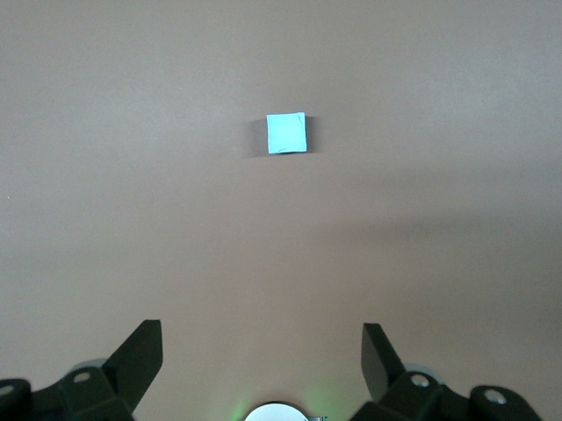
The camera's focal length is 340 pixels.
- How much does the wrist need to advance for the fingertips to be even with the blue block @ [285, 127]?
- About 15.3 in
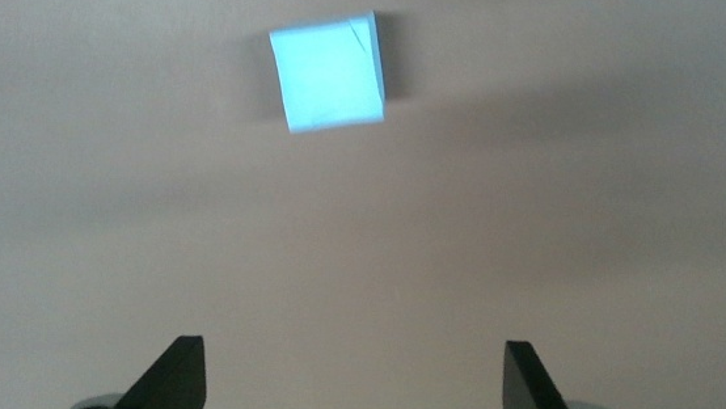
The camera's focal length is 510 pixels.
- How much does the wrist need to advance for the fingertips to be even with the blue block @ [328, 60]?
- About 6.0 in
